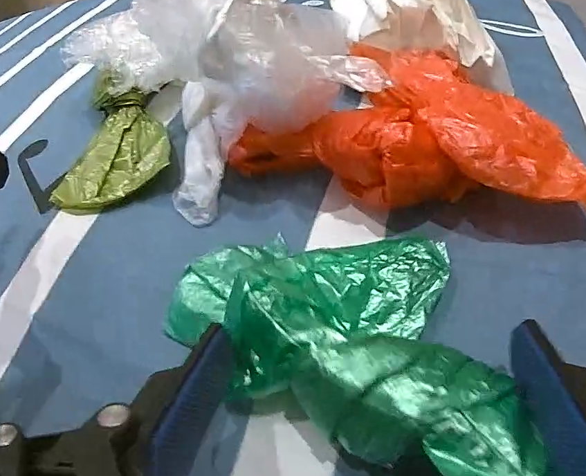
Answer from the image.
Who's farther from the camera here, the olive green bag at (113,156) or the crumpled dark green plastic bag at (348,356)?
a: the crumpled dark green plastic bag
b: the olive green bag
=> b: the olive green bag
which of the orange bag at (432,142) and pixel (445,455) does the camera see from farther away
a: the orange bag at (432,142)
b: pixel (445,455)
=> a: the orange bag at (432,142)
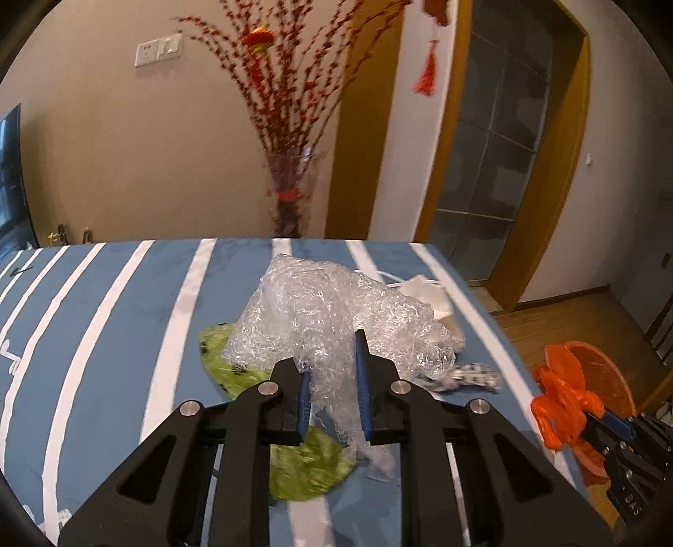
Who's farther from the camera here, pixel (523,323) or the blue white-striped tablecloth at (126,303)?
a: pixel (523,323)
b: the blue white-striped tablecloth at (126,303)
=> a: pixel (523,323)
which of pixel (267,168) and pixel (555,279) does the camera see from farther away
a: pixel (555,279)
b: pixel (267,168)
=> a: pixel (555,279)
